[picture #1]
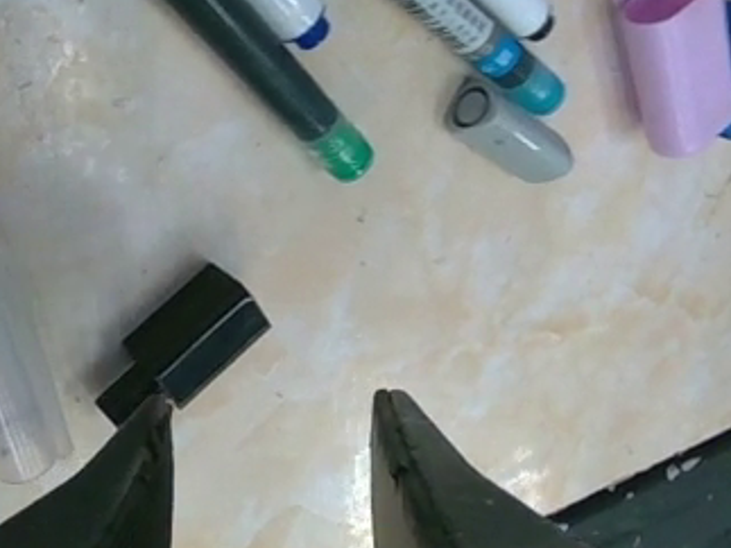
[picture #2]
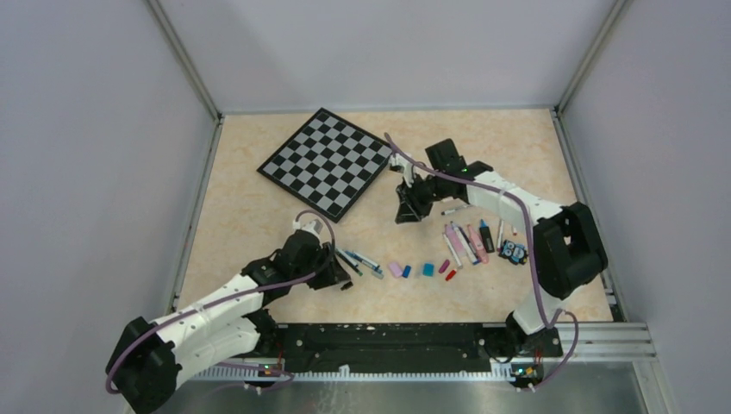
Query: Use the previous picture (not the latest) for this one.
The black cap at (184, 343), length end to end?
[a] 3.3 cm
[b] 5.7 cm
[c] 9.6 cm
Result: a
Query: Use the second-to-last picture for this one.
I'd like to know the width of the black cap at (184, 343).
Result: 1.6 cm
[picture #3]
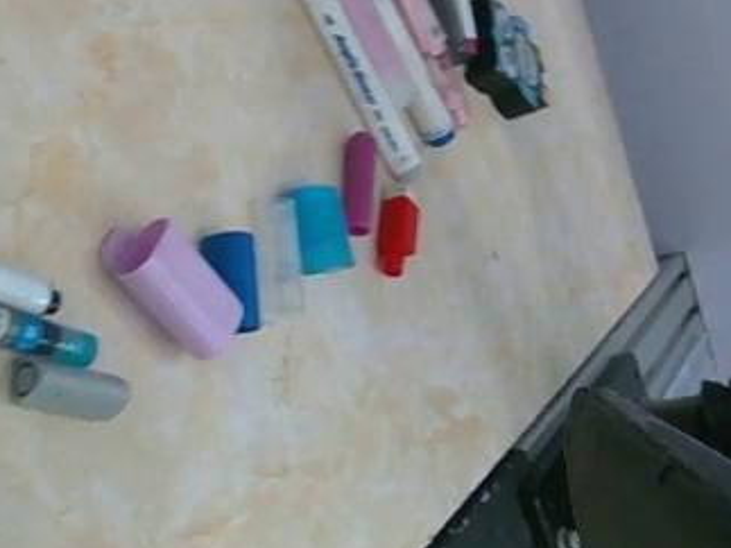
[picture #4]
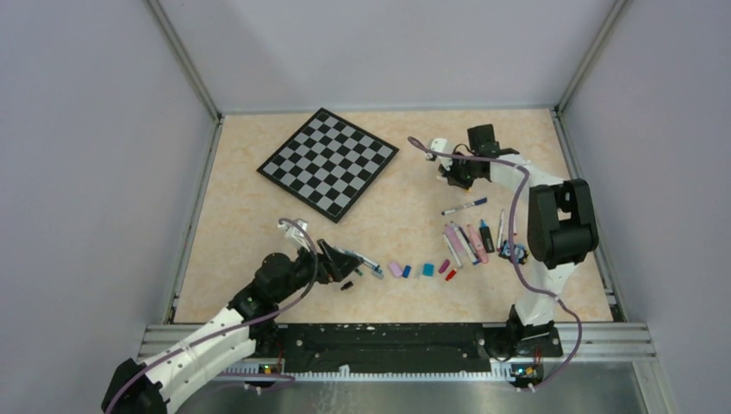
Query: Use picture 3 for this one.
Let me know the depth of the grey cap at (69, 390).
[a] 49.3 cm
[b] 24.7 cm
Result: b
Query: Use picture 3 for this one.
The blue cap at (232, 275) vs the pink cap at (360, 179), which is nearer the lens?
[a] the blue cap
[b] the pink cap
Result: a
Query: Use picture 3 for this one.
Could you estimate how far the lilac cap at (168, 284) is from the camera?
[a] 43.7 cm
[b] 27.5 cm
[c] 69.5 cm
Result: b
